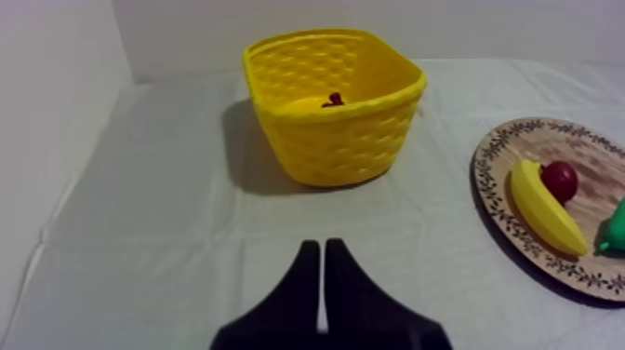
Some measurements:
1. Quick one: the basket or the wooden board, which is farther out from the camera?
The wooden board
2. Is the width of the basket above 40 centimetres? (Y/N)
N
